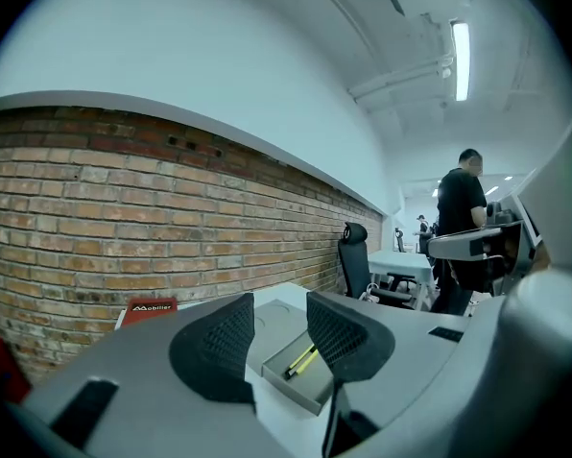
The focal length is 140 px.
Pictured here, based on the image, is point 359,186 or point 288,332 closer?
point 288,332

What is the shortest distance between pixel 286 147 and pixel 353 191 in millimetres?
772

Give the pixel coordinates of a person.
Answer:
(462, 204)

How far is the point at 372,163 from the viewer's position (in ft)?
5.159

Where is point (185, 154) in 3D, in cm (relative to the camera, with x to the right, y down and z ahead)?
(-37.0, -27.7, 43.1)

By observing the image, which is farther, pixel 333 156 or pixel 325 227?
pixel 325 227

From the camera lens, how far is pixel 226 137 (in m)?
0.484

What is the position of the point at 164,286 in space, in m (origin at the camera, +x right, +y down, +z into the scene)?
(-0.426, 0.208, 0.400)

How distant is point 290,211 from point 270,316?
0.553 meters

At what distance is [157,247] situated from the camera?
39.0 cm

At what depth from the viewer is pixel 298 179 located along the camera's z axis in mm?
849

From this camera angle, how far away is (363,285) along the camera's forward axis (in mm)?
1051

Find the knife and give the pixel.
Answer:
(302,361)

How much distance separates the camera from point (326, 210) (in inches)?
41.88

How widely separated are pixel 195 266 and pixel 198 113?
1.745 ft

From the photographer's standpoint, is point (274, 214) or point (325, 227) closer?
point (274, 214)

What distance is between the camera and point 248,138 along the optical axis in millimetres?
500

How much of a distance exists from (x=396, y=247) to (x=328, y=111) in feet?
9.000

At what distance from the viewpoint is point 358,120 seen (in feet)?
4.314
